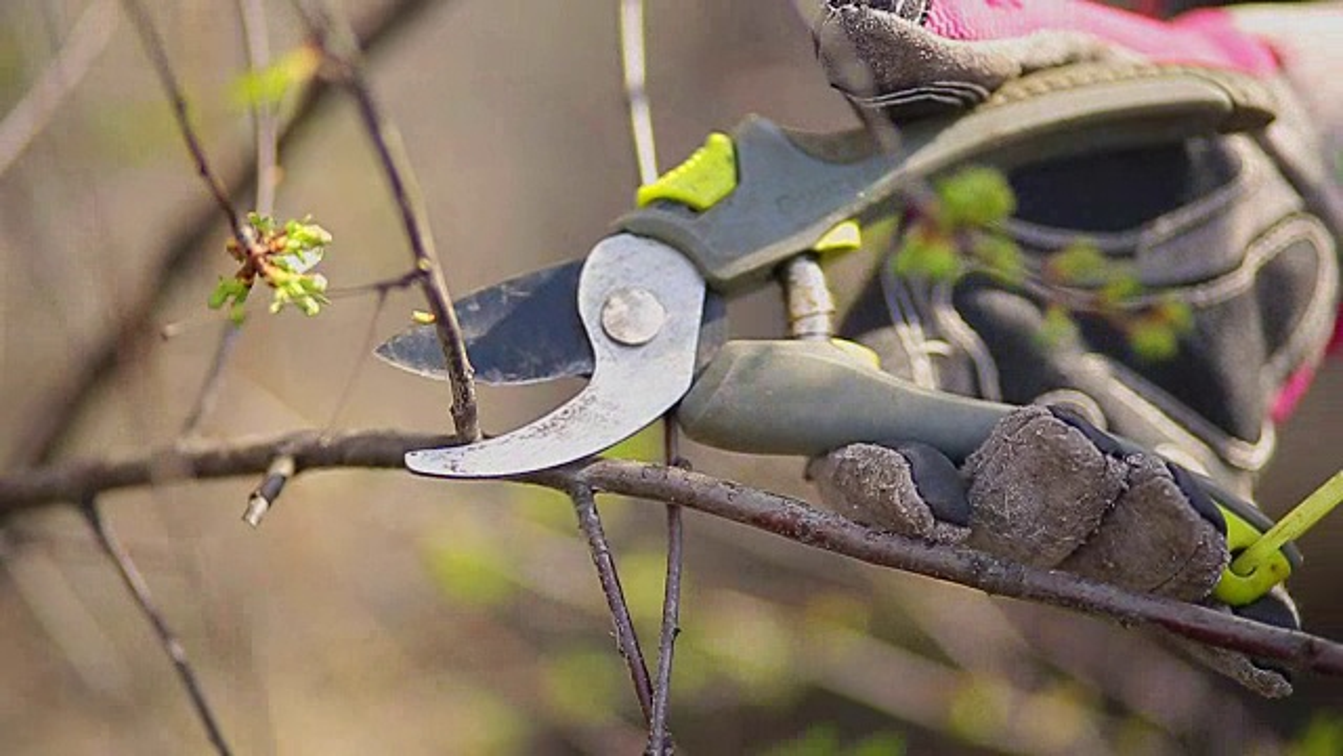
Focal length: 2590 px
The span of the thin twig located at x=613, y=595 from edge to edge is 0.4cm.
At full length, the pruning shears located at x=787, y=236 measures close to 20.3cm.
The curved metal blade located at x=613, y=368 is roughly 3.1cm across.
From where the picture was taken, the curved metal blade located at x=613, y=368 is about 57.2cm away.
The pruning shears located at x=787, y=236 is at a depth of 58.5cm.
